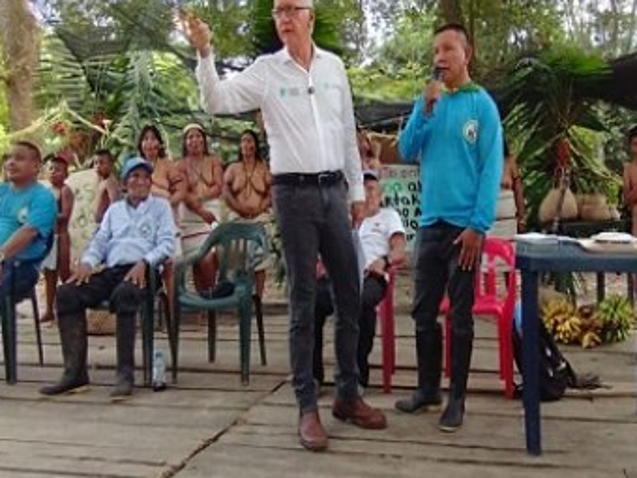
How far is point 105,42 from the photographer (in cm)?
634

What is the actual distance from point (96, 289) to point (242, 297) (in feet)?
2.38

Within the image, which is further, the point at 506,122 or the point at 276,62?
the point at 506,122

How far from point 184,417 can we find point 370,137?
2.56 metres

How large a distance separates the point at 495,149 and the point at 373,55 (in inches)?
280

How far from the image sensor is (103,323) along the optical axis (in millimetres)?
5706

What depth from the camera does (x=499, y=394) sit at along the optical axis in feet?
12.6

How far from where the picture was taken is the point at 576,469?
2.83 metres

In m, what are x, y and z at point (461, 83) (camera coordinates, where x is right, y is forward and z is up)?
(0.58, 3.31, 0.63)

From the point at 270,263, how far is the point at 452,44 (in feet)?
12.0

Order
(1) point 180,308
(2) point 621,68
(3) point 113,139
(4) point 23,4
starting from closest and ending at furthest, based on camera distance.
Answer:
(1) point 180,308 → (2) point 621,68 → (3) point 113,139 → (4) point 23,4

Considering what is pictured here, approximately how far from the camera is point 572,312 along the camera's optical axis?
16.9 feet

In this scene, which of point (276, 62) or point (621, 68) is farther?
point (621, 68)

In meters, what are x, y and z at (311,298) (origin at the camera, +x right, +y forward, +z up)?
(-0.02, 3.23, -0.23)

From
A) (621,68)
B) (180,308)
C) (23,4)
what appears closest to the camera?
(180,308)

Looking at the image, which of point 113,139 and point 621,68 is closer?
point 621,68

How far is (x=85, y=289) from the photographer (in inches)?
165

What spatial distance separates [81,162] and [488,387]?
4.22 m

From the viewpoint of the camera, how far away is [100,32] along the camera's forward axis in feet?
20.5

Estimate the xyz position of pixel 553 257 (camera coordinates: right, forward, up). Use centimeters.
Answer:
(81, 281, -6)

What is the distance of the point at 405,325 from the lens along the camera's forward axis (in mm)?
5744

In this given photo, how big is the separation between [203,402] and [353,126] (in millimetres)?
1469

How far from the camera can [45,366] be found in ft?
15.8
